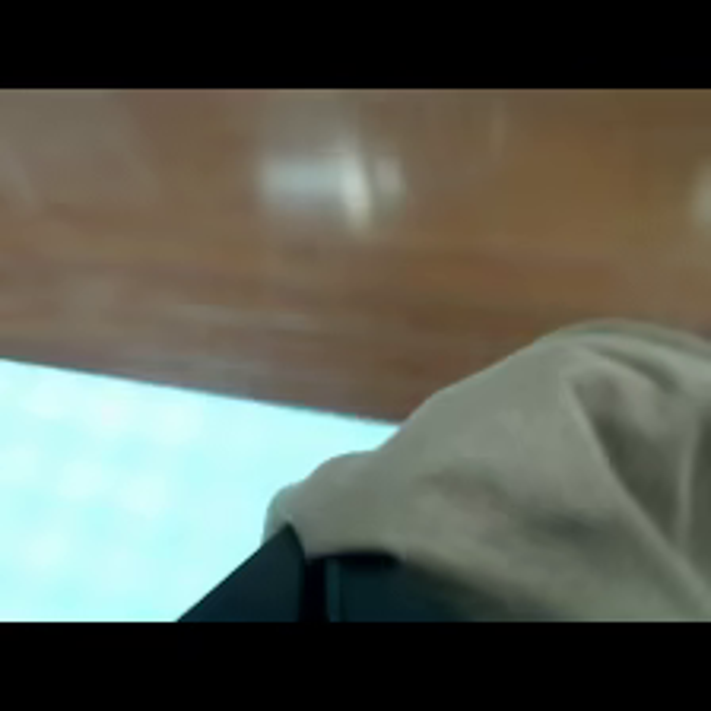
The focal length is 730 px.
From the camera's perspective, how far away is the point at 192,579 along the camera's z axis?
25.12 inches

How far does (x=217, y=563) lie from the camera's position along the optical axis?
0.64 m
